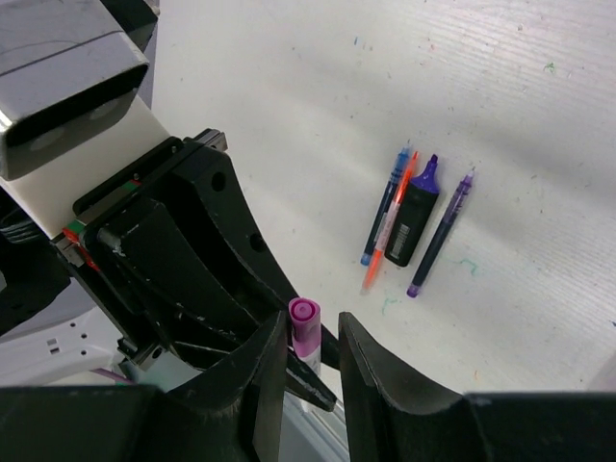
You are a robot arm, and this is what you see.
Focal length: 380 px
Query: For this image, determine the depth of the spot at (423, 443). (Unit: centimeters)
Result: 4.7
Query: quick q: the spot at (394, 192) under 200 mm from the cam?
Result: No.
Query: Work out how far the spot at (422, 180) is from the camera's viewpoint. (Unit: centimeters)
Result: 30.2
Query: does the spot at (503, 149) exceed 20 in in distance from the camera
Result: No.
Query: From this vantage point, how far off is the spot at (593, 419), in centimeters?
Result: 3.4
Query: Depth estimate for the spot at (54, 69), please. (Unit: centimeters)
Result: 8.6
